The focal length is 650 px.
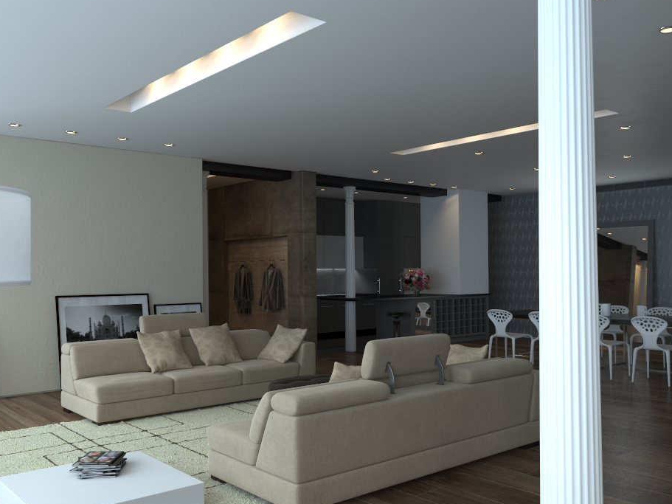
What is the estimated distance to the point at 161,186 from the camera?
28.6ft

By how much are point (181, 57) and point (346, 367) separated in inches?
101

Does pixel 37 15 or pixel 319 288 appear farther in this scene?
pixel 319 288

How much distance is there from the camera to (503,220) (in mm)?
14197

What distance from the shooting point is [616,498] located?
4.03 meters

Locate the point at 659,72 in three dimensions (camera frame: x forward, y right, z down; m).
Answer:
(5.40, 2.63, -1.45)

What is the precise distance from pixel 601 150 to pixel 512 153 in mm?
1154

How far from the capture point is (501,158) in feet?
30.8

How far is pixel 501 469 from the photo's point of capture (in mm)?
4610

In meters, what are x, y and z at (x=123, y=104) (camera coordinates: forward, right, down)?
(6.42, -2.09, -1.45)

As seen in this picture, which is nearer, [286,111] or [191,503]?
[191,503]

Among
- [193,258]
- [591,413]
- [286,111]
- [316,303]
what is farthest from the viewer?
[316,303]

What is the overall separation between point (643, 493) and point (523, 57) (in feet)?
10.3

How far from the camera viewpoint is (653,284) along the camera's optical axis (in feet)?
38.4

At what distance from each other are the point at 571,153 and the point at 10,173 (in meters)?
7.10

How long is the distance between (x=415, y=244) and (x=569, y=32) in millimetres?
13414

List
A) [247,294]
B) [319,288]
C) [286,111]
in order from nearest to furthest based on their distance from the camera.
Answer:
[286,111], [247,294], [319,288]

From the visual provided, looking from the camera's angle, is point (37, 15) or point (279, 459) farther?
point (37, 15)

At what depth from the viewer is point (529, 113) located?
672 cm

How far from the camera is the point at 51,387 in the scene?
7.69 meters

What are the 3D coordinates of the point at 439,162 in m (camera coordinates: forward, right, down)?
(9.71, 1.52, -1.32)

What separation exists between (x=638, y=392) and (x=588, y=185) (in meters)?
6.38

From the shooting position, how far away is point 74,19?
4.09m
